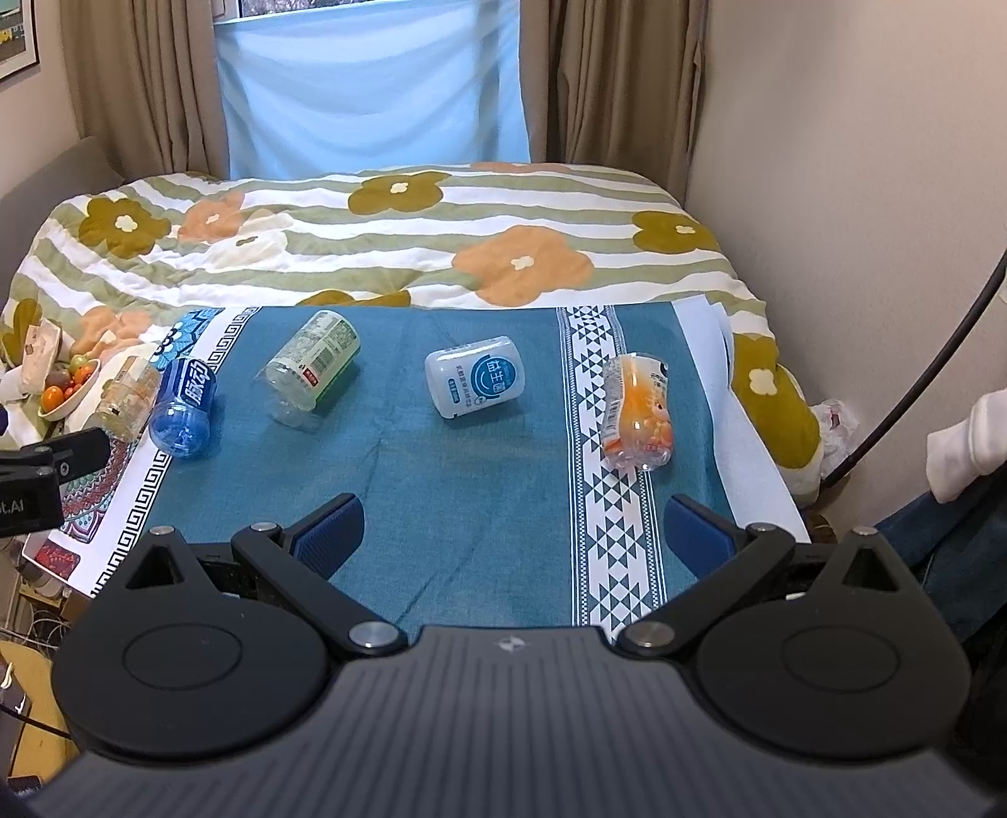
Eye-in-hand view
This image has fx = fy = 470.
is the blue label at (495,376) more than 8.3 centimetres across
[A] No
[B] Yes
A

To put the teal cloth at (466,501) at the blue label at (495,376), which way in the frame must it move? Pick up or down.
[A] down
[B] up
B

